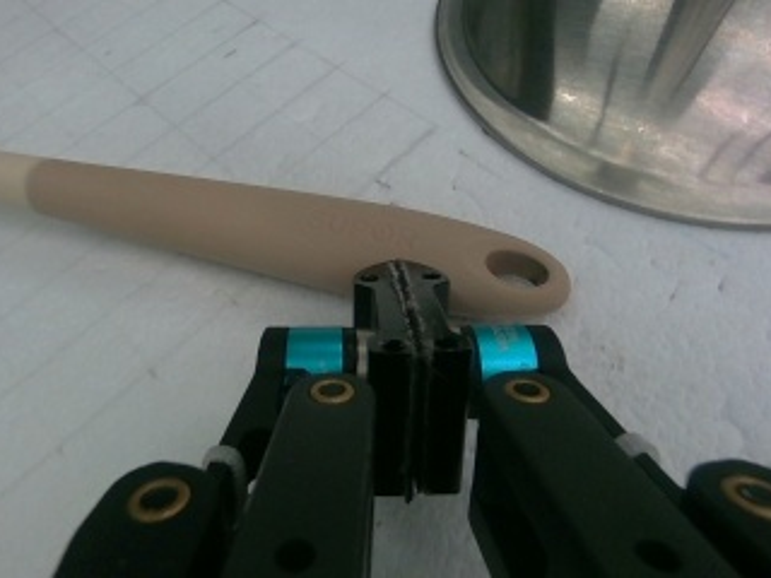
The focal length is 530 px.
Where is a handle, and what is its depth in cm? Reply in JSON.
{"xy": [302, 237], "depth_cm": 10.0}
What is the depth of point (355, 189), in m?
0.133
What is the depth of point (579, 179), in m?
0.124
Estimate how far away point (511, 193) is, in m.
0.126
